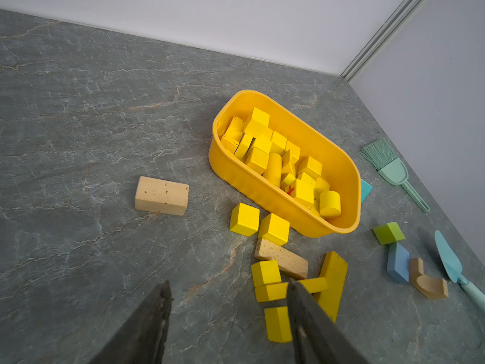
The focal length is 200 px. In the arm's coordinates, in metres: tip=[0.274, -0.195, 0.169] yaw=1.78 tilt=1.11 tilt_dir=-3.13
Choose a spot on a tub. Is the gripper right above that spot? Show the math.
Tub: at (245, 184)
Where the gripper would land: (170, 315)
Gap right in the image ≈ 0.078 m
Gap up in the image ≈ 0.146 m
Image right, in the arm's axes = (cos(yaw), sin(yaw)) = (cos(1.78), sin(1.78)) = (-0.208, 0.978)
Image up, in the arm's axes = (-sin(yaw), cos(yaw)) = (-0.978, -0.208)
Move = gap right × image right + gap up × image up = 0.078 × (-0.208, 0.978) + 0.146 × (-0.978, -0.208) = (-0.159, 0.046) m
New position = tip + move = (0.274, -0.195) + (-0.159, 0.046) = (0.115, -0.149) m
Length of the move = √((-0.159)² + 0.046²) = 0.166 m
Lined up (within 0.02 m)? 0.166 ≥ 0.02, so no
